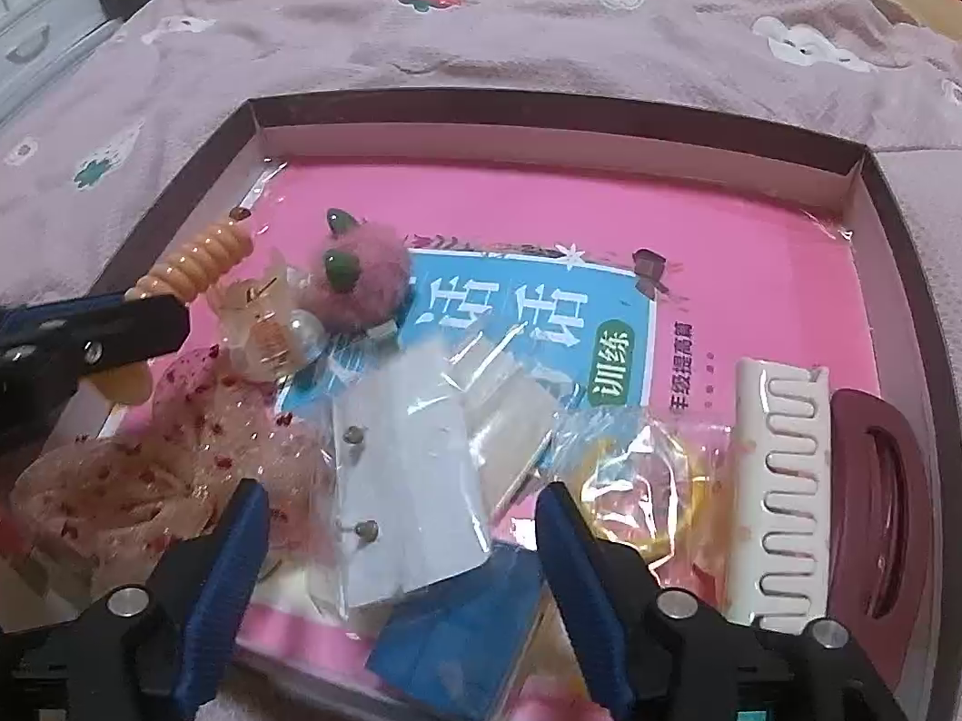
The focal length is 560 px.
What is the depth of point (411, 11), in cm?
34.9
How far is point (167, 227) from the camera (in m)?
0.230
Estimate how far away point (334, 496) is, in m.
0.146
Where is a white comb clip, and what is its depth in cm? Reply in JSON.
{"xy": [778, 575], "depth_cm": 9.6}
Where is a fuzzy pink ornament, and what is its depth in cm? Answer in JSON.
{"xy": [359, 271], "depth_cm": 18.1}
